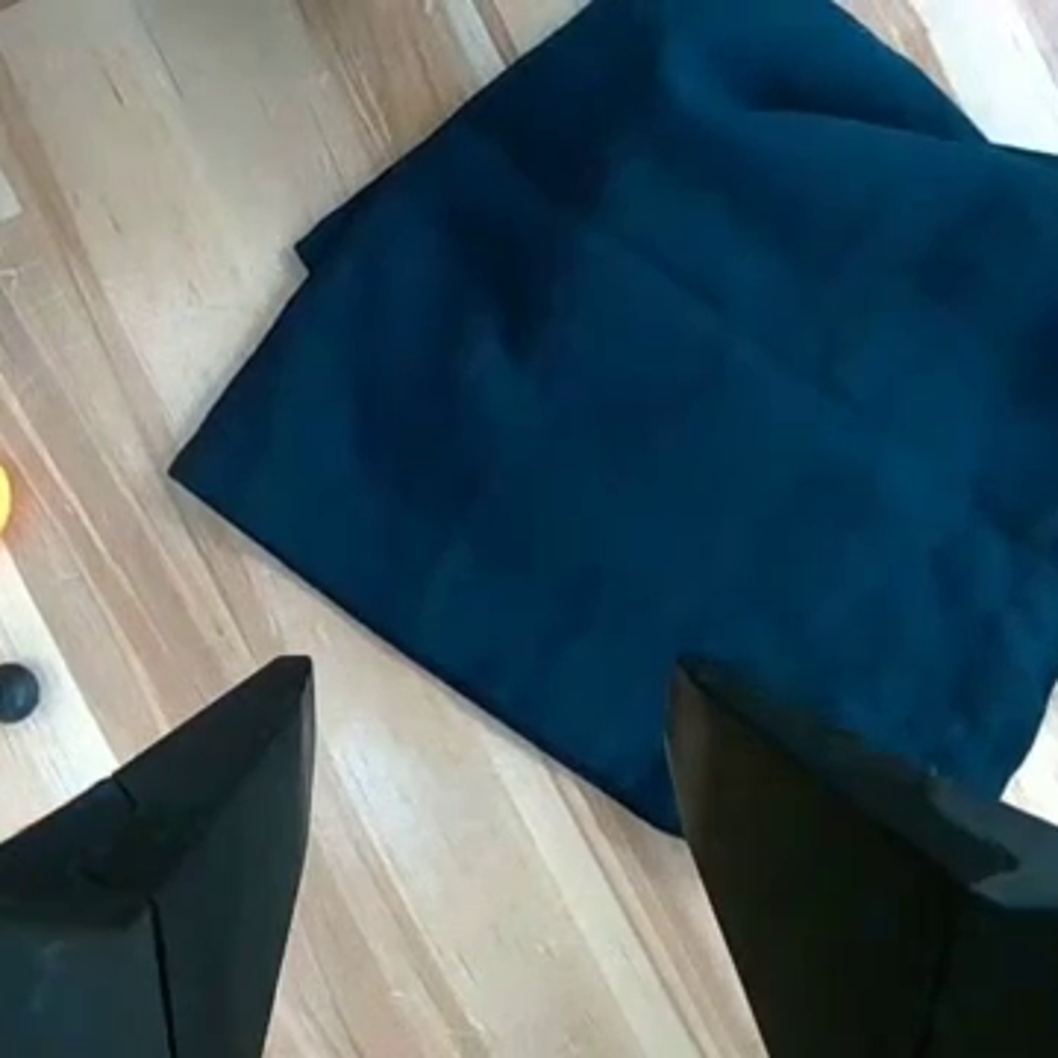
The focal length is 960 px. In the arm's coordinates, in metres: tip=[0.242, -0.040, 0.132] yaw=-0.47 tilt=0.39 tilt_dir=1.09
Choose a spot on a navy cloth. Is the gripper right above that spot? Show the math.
Navy cloth: at (756, 377)
Spot straight below the gripper: (451, 621)
Error right in the picture ≈ 0.079 m
Error up in the picture ≈ 0.064 m
Picture right, in the arm's axes = (cos(yaw), sin(yaw)) = (cos(-0.47), sin(-0.47)) = (0.892, -0.453)
Picture up, in the arm's axes = (-sin(yaw), cos(yaw)) = (0.453, 0.892)
Move = error right × picture right + error up × picture up = 0.079 × (0.892, -0.453) + 0.064 × (0.453, 0.892) = (0.099, 0.021) m
Goal = tip + move = (0.242, -0.040) + (0.099, 0.021) = (0.341, -0.019) m
Distance to move = √(0.099² + 0.021²) = 0.101 m
Lined up (within 0.02 m)? 0.101 ≥ 0.02, so no
